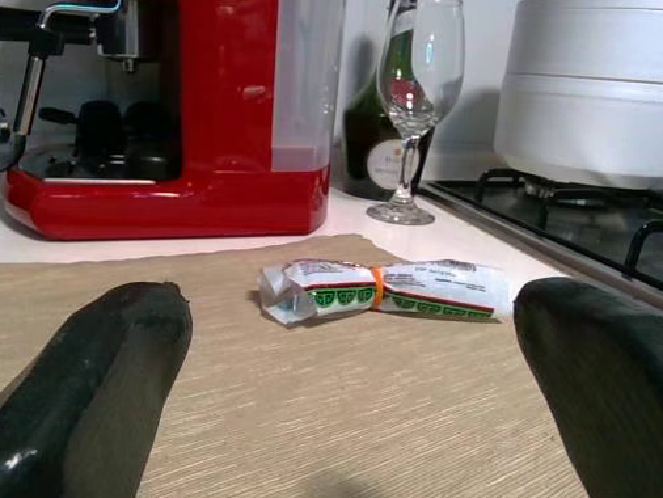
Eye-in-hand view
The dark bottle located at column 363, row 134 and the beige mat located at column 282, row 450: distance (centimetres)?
Roughly 41.8 cm in a straight line.

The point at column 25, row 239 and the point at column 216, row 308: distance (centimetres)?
Roughly 17.9 cm in a straight line.

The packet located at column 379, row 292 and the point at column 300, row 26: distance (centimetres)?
Roughly 21.1 cm in a straight line.

